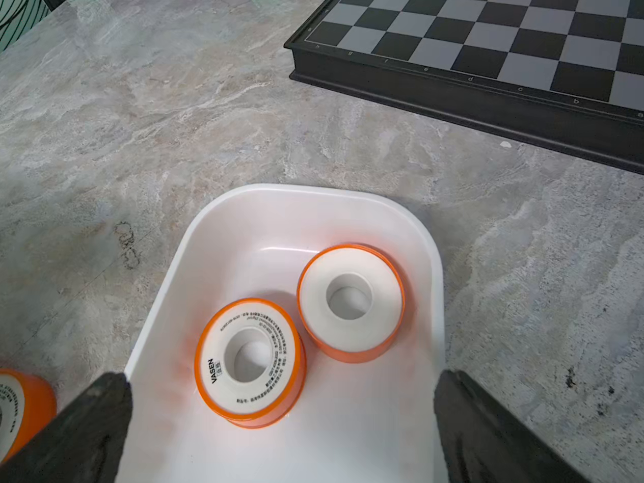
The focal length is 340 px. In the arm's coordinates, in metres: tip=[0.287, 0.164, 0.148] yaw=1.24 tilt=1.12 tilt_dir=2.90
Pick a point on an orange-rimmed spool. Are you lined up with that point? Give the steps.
Orange-rimmed spool: pixel (249, 358)
Going straight down, the gripper lands at: (320, 436)
Error right in the image ≈ -0.045 m
Error up in the image ≈ 0.041 m
Image right, in the arm's axes = (cos(yaw), sin(yaw)) = (cos(1.24), sin(1.24)) = (0.325, 0.946)
Image up, in the arm's axes = (-sin(yaw), cos(yaw)) = (-0.946, 0.325)
Move = error right * image right + error up * image up = -0.045 * (0.325, 0.946) + 0.041 * (-0.946, 0.325) = (-0.053, -0.029) m
Goal = tip + move = (0.287, 0.164) + (-0.053, -0.029) = (0.234, 0.135) m
Distance to move = sqrt((-0.053)^2 + (-0.029)^2) = 0.060 m
Lined up (within 0.02 m)? 0.060 >= 0.02, so no
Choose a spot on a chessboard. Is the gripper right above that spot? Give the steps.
Chessboard: pixel (606, 56)
Going straight down, the gripper lands at: (320, 436)
Error right in the image ≈ 0.267 m
Error up in the image ≈ 0.251 m
Image right, in the arm's axes = (cos(yaw), sin(yaw)) = (cos(1.24), sin(1.24)) = (0.325, 0.946)
Image up, in the arm's axes = (-sin(yaw), cos(yaw)) = (-0.946, 0.325)
Move = error right * image right + error up * image up = 0.267 * (0.325, 0.946) + 0.251 * (-0.946, 0.325) = (-0.151, 0.334) m
Goal = tip + move = (0.287, 0.164) + (-0.151, 0.334) = (0.136, 0.498) m
Distance to move = sqrt((-0.151)^2 + 0.334^2) = 0.367 m
Lined up (within 0.02 m)? 0.367 >= 0.02, so no
